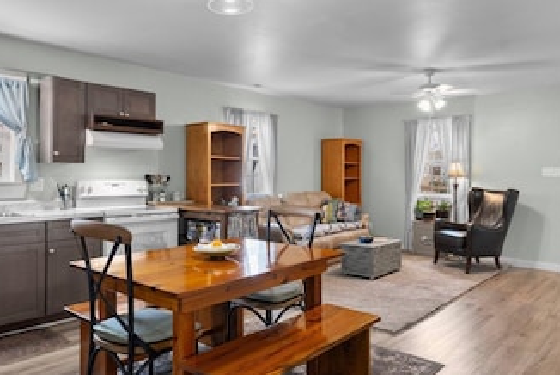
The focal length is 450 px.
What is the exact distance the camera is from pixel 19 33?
3790mm

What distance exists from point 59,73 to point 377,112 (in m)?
5.39

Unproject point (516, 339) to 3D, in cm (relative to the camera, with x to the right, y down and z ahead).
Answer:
(184, 118, 362)

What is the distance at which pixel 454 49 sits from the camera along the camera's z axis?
430 cm

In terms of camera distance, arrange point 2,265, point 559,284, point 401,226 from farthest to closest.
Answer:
point 401,226, point 559,284, point 2,265

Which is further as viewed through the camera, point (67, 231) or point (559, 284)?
point (559, 284)

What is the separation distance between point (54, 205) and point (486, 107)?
19.5 feet

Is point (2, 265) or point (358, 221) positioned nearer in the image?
point (2, 265)

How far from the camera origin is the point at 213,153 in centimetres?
583

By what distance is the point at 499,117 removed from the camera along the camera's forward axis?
21.8 ft

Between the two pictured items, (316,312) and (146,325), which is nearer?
(146,325)

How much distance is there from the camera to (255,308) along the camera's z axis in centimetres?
299

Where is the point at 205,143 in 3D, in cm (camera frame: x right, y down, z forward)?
(-90, -53, 533)

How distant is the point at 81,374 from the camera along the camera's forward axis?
2.75m

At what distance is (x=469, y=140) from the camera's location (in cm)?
692

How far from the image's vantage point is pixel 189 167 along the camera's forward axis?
5574 millimetres

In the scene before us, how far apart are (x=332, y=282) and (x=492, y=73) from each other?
309cm

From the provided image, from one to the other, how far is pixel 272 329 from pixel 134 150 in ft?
10.5

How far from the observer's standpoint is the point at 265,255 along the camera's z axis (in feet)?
9.29

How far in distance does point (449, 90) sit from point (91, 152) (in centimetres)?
432

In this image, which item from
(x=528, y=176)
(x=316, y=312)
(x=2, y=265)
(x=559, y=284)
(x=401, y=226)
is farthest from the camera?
(x=401, y=226)

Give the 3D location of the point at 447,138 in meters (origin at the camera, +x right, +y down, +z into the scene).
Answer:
(2.64, -0.79, 7.18)

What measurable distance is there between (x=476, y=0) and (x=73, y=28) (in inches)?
124
